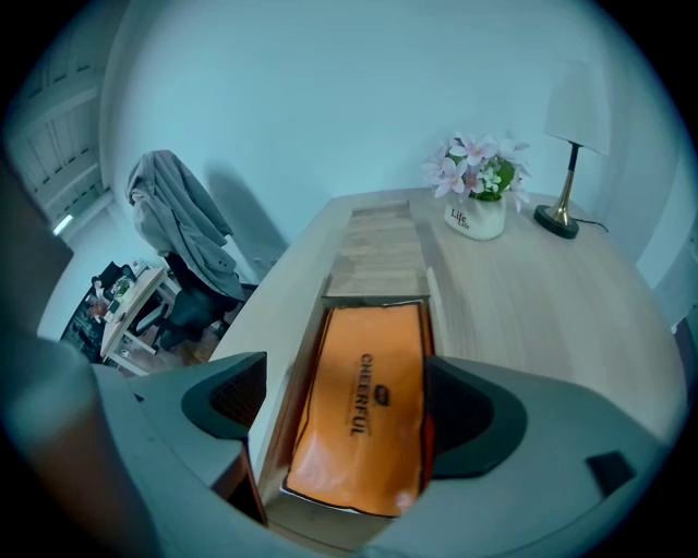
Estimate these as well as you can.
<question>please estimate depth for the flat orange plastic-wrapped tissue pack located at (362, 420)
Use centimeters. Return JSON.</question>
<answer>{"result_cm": 7.9}</answer>
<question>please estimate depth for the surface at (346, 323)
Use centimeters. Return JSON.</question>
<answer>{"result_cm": 13.4}</answer>
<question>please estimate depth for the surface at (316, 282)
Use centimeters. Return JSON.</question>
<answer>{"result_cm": 29.2}</answer>
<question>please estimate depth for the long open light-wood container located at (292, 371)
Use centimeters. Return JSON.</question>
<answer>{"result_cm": 11.1}</answer>
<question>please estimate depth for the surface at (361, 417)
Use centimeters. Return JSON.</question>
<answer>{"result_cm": 8.0}</answer>
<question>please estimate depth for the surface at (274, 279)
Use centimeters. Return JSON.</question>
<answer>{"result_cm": 33.2}</answer>
